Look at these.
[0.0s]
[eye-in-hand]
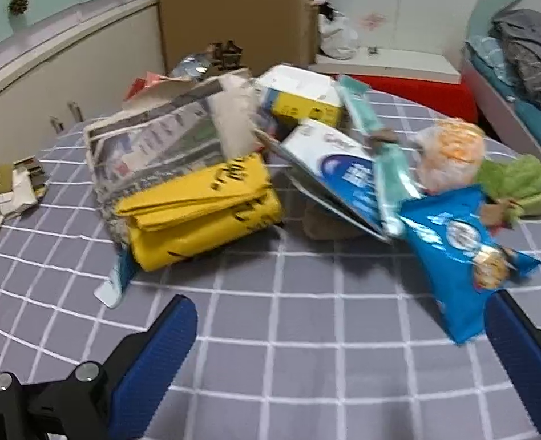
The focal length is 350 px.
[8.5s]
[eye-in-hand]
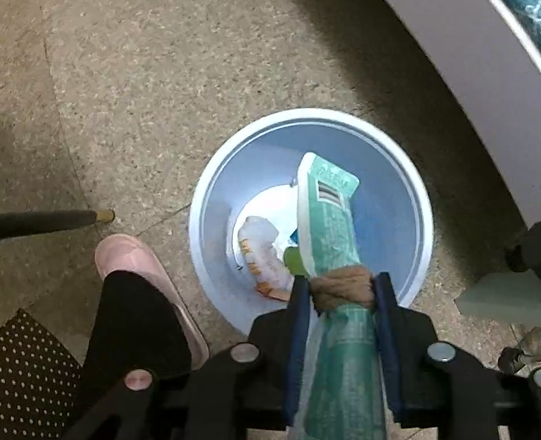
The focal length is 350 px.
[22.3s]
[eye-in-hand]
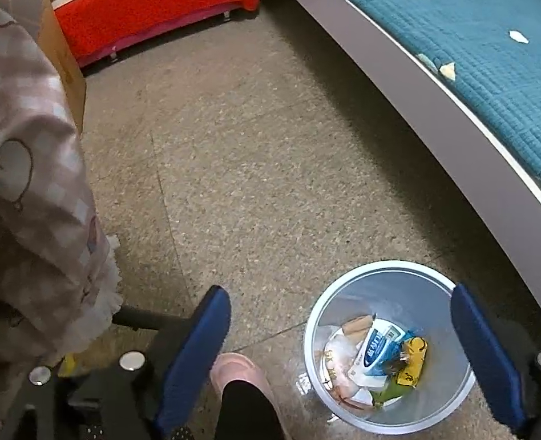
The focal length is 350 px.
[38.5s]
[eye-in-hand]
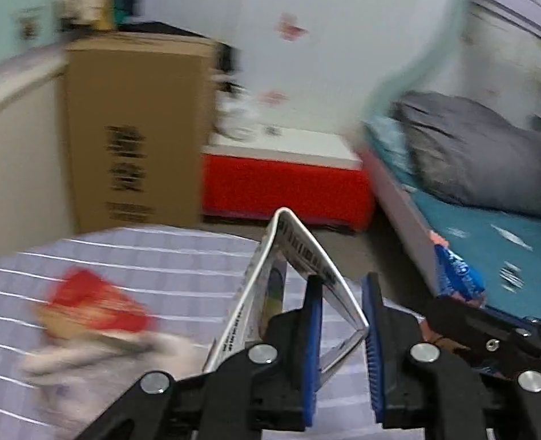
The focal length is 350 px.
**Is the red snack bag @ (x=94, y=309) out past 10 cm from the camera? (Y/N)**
Y

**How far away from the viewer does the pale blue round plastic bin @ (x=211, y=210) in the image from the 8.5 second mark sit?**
36.8 cm

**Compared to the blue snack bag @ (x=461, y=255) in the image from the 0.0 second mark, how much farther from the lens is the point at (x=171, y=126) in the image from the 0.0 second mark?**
8.4 cm

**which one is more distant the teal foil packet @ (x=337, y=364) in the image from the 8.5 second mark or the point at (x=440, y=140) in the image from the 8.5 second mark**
the point at (x=440, y=140) in the image from the 8.5 second mark

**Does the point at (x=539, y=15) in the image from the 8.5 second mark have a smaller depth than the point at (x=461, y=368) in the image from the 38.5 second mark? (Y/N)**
N

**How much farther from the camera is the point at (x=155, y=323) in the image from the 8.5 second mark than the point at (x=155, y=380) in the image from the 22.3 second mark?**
33.6 cm

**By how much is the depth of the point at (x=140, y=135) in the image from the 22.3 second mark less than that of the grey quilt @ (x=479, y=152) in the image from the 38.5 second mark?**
15.7 cm

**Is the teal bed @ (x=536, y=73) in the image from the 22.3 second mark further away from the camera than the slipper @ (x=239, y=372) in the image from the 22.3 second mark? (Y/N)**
N

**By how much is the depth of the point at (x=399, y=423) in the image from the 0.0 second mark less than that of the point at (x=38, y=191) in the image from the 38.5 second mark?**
70.2 cm

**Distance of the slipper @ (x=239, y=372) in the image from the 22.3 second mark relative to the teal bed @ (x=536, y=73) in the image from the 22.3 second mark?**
75.8 cm

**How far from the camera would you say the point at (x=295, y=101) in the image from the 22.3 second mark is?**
102.8 cm

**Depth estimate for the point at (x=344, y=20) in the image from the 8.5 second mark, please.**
64.8 cm

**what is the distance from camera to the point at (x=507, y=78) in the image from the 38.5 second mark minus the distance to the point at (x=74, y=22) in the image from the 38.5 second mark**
70.6 cm

